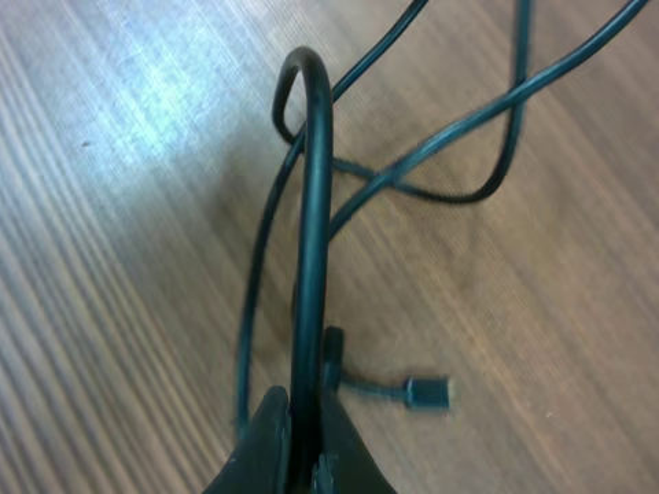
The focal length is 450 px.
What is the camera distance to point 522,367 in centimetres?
24.2

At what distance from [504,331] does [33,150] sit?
0.868ft

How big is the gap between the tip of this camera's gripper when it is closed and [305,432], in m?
0.011

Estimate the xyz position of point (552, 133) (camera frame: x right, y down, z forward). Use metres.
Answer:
(0.140, -0.071, 0.287)

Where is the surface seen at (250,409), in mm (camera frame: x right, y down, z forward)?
(-37, 77, 208)

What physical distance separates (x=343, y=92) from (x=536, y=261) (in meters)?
0.148

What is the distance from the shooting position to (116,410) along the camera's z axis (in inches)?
7.70

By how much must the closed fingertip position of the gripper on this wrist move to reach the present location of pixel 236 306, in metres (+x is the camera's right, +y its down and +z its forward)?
(-0.040, -0.005, 0.124)

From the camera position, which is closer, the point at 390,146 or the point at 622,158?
the point at 390,146

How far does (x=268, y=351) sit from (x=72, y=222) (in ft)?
0.381

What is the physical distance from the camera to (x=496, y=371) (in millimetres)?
239

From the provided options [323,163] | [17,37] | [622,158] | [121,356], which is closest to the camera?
[323,163]

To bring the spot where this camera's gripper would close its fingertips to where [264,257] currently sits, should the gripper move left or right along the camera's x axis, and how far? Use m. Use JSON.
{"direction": "left", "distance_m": 0.028}

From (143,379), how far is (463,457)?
0.524 feet

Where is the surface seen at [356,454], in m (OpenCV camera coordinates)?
(0.004, 0.030, 0.065)

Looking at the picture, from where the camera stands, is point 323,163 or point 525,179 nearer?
point 323,163

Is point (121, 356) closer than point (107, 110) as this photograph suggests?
Yes

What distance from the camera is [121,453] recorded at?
192mm

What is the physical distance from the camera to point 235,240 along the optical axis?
0.227 meters

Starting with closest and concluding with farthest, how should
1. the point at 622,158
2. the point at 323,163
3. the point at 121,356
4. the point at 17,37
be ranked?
the point at 323,163 → the point at 121,356 → the point at 17,37 → the point at 622,158

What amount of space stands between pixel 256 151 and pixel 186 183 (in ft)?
0.137

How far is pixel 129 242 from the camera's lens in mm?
216

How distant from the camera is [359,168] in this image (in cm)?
25.2

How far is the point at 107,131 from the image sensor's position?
228 millimetres

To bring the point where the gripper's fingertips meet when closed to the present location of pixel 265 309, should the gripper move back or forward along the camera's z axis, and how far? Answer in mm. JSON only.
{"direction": "forward", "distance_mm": 127}

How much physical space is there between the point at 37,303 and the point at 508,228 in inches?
9.87

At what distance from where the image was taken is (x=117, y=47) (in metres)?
0.241
